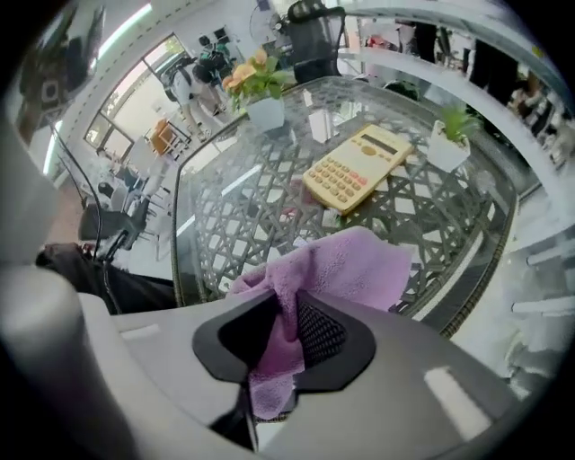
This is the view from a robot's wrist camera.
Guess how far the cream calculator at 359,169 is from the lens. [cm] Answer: The range from the camera to the cream calculator at 359,169 is 14.9 cm.
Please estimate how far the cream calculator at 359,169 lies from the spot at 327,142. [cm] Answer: distance from the cream calculator at 359,169 to the spot at 327,142 is roughly 11.3 cm
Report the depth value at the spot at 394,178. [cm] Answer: From the viewpoint of this photo, the spot at 394,178 is 15.8 cm away.
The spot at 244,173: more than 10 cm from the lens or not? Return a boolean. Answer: True
